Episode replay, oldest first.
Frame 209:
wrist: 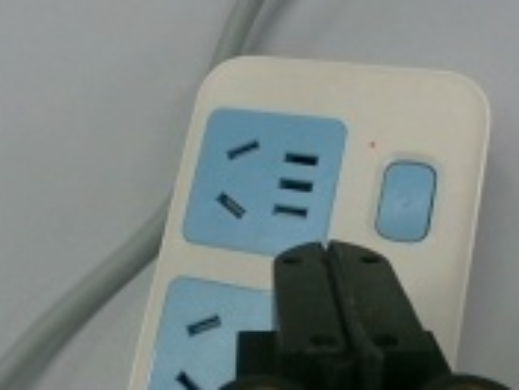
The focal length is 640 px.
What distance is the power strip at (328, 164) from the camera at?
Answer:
It's about 14.8 cm away.
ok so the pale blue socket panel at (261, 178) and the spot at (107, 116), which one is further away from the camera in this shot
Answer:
The spot at (107, 116) is farther.
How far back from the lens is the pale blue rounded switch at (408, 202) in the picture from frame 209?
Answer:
Maybe 14.0 cm.
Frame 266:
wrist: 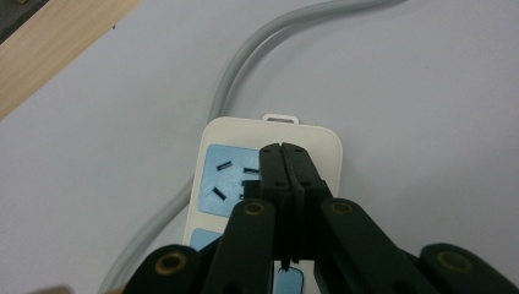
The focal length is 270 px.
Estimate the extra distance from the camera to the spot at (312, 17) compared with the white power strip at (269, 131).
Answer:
It's 3.3 cm farther away.
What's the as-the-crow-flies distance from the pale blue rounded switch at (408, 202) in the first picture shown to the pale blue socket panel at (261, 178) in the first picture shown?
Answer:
~3.4 cm
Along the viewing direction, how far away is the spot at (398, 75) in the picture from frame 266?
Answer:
It's 14.8 cm away.
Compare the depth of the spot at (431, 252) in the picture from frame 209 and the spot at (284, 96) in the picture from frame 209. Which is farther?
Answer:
The spot at (284, 96) in the picture from frame 209, it's more distant.
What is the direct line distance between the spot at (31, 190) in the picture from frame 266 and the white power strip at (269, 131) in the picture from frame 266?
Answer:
19.3 cm or so.
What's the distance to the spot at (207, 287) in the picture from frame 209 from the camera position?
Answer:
Roughly 14.6 cm.
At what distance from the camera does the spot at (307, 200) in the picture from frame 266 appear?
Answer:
I'd say 7.7 cm.
